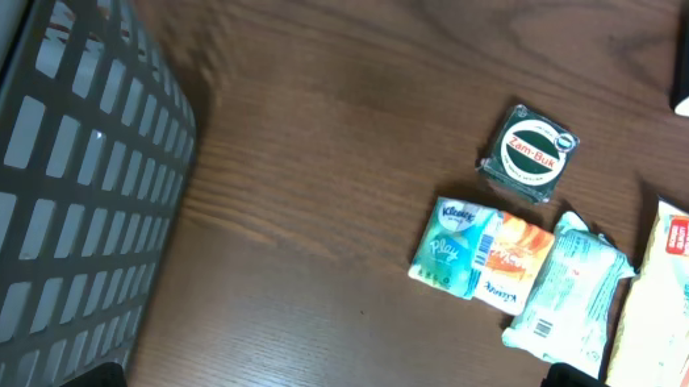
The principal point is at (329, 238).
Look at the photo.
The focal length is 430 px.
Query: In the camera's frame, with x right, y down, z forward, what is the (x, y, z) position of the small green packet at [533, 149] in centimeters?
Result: (17.2, -7.4, 36.0)
